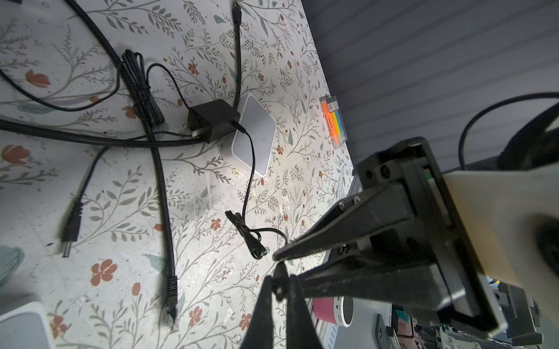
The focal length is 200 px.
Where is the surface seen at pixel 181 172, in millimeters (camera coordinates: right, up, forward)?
(-107, 2, 214)

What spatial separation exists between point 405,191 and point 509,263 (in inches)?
1.73

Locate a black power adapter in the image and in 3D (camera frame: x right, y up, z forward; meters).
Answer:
[213, 119], at (-0.072, 0.056, 0.216)

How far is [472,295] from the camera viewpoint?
0.10 metres

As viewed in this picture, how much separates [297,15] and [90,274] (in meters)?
0.62

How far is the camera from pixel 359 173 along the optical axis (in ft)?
0.49

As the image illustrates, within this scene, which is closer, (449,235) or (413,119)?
(449,235)

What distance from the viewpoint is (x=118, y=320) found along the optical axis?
6.15 inches

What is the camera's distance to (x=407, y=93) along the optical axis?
1.879ft

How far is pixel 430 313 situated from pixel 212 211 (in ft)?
0.69

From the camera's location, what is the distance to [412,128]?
0.61 m

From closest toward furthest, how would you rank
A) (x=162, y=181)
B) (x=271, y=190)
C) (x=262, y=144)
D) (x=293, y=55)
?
(x=162, y=181) → (x=262, y=144) → (x=271, y=190) → (x=293, y=55)

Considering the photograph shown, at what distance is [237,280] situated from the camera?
0.819 feet

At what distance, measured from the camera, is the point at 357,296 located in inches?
4.05

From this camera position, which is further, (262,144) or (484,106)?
(484,106)

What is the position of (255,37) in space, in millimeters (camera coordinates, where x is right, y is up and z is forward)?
(-44, 236, 360)

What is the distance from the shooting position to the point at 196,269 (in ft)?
0.69

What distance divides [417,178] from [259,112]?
0.786 feet
